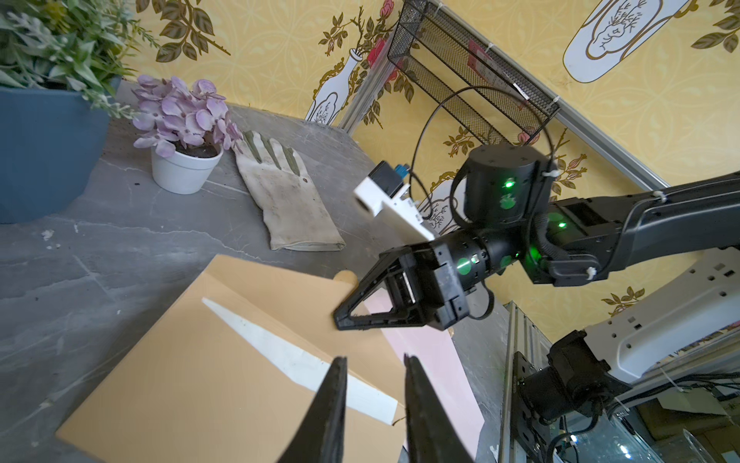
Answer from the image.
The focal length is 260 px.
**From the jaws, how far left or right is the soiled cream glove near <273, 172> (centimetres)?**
left 16.4

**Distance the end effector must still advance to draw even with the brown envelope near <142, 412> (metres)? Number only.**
0.037

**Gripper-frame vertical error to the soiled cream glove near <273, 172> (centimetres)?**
down 3.4

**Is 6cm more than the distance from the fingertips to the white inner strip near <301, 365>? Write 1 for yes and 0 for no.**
0

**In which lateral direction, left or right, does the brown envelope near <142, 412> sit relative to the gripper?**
left

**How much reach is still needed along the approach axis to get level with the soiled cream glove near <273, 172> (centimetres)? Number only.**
35.8

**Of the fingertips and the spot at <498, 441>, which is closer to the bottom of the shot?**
the spot at <498, 441>

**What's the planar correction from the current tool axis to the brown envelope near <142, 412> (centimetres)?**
left 15.1; down 9.2

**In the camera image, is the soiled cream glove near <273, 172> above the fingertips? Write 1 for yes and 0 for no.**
1

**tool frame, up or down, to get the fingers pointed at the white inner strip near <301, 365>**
down

